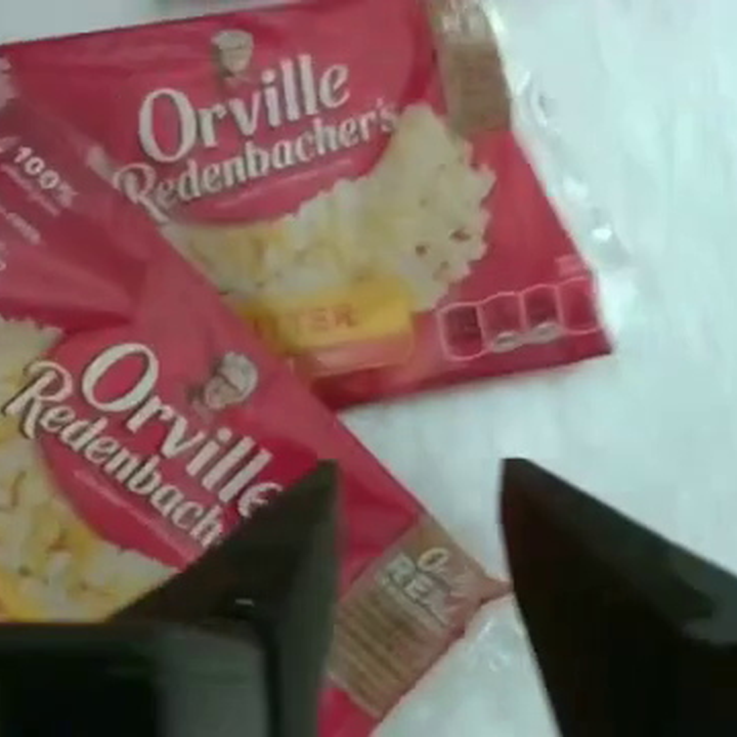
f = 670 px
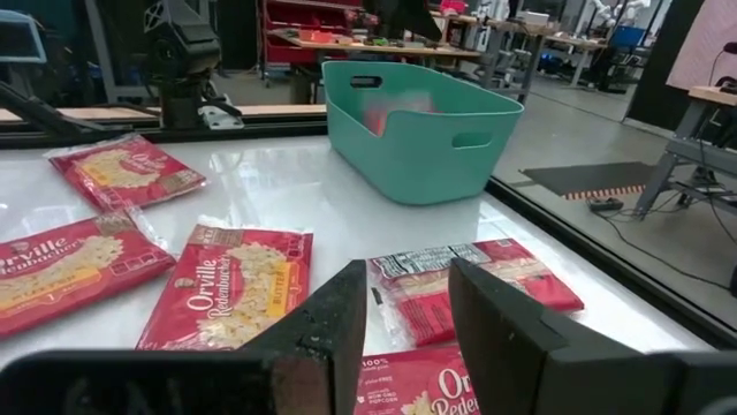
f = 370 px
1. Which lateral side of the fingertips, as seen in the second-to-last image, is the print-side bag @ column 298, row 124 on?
Left
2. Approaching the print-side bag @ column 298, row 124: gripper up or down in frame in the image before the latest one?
Up
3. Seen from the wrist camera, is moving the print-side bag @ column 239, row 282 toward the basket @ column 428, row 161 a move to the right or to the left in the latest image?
Right
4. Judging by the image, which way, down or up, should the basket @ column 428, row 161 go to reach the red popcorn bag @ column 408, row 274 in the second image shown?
Down
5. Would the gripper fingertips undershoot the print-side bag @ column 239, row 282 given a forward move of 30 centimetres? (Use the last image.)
No
